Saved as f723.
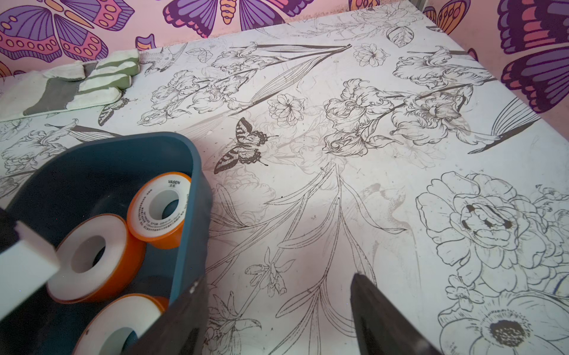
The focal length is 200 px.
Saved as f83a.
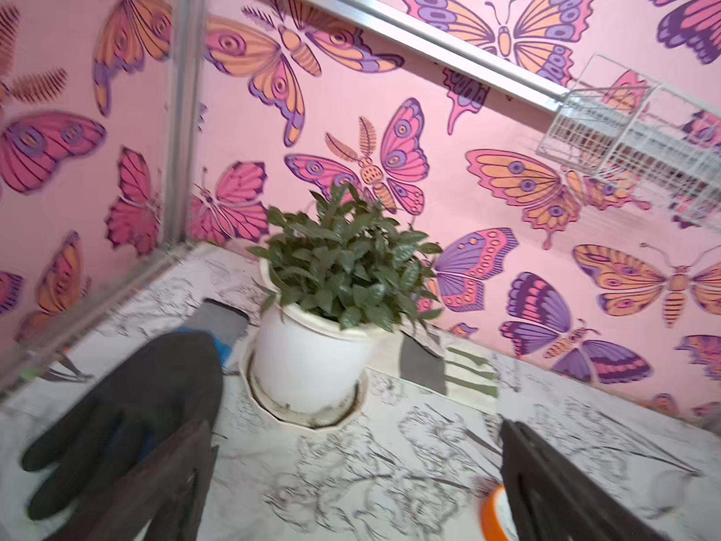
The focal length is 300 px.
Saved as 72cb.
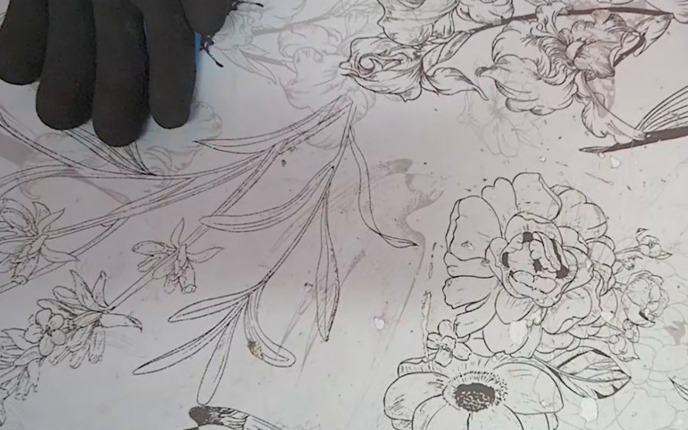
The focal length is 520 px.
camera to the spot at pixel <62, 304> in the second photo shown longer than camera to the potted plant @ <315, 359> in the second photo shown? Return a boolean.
True

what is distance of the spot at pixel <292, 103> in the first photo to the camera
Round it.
30cm.

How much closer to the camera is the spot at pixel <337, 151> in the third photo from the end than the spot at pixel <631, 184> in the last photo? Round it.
6cm.

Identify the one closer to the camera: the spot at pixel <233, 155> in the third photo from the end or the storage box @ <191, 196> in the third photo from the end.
The storage box @ <191, 196> in the third photo from the end.

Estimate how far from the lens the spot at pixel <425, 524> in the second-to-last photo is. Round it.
30cm.

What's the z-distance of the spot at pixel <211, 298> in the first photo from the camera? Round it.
18cm.

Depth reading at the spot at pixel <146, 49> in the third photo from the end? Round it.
45cm.

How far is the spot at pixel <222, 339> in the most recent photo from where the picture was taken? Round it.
31cm.

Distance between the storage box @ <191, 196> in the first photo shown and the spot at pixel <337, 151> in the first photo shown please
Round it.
17cm.

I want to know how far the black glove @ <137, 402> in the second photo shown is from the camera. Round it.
27cm.

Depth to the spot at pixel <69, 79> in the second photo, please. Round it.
32cm.

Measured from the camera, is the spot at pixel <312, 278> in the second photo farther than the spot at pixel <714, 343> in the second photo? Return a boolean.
False

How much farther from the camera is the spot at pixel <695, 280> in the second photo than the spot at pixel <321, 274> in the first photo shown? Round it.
37cm.

